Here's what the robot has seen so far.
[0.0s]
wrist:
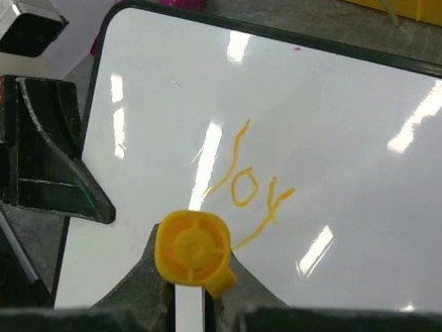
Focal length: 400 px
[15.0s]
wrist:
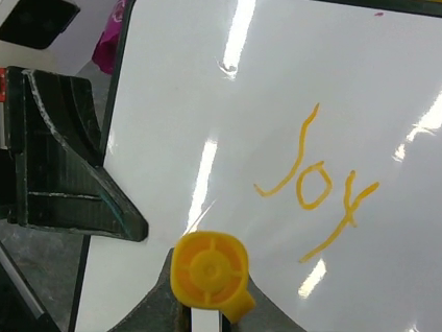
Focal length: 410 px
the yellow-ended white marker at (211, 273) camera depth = 82 millimetres
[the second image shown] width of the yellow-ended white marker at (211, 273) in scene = 16 millimetres
